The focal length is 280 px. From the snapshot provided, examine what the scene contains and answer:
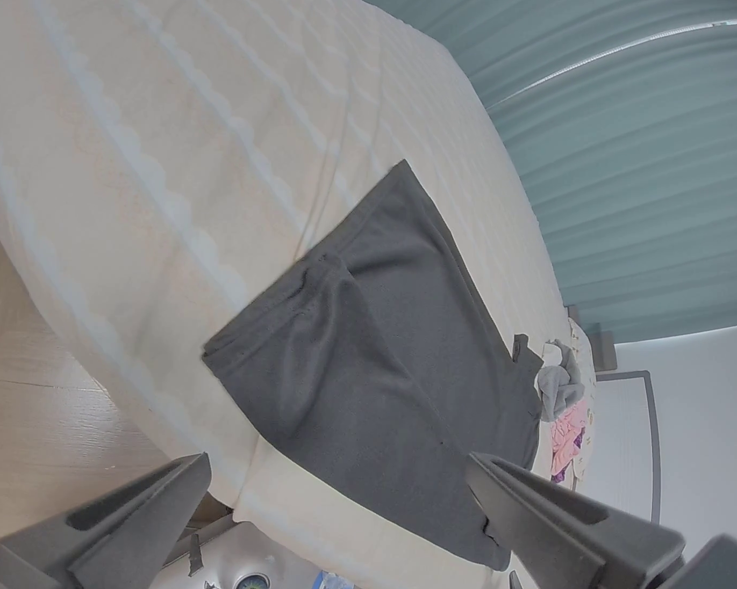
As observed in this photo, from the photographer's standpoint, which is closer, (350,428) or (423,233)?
(350,428)

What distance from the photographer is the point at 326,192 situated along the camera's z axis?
234mm

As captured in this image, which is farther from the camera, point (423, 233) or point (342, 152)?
point (423, 233)

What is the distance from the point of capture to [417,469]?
23.2 cm

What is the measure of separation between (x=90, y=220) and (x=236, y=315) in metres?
0.10

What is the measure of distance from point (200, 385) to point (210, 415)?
0.02 m

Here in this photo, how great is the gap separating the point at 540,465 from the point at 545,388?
0.21 meters

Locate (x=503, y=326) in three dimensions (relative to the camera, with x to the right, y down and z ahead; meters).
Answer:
(0.254, 0.055, 0.498)

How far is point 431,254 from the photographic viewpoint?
333 millimetres

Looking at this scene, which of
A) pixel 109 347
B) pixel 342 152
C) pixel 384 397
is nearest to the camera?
pixel 109 347

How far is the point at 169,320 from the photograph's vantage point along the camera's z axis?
5.00 inches

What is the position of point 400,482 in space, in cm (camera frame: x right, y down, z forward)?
(3.2, 16.5, 21.4)

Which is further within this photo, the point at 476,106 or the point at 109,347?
the point at 476,106

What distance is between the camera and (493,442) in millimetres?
373

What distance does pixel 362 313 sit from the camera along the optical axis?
21.9 cm

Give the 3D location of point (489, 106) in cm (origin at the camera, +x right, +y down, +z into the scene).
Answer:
(66.5, -102.3, 131.9)

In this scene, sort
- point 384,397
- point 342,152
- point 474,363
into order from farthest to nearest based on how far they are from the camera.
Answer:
point 474,363, point 342,152, point 384,397

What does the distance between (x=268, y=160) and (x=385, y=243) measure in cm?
12.9

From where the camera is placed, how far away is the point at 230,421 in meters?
0.14

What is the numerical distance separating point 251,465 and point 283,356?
0.07 m

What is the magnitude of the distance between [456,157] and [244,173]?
0.47 meters

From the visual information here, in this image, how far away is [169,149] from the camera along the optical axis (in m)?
0.14

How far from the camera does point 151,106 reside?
0.442 feet
